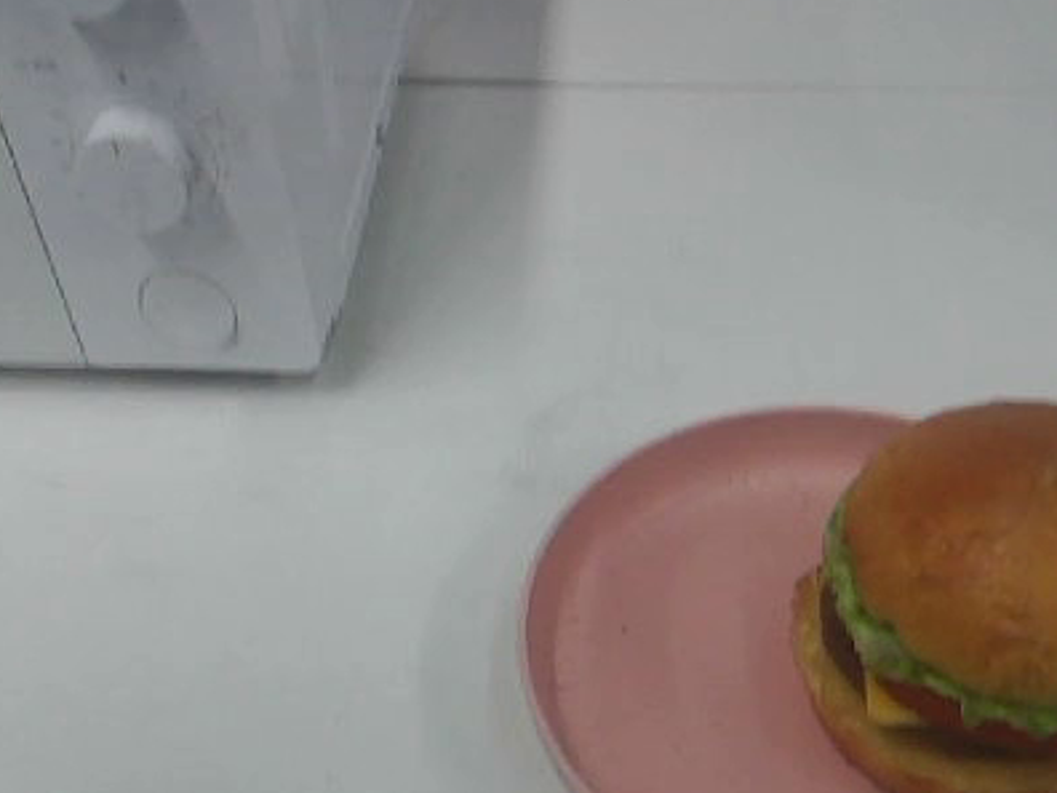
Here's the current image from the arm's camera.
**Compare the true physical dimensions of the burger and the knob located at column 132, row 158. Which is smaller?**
the knob

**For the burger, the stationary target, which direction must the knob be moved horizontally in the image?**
right

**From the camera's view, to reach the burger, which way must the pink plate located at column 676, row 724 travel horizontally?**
right

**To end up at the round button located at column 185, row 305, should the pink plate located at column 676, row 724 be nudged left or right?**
left

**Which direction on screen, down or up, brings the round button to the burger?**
down

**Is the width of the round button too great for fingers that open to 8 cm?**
no

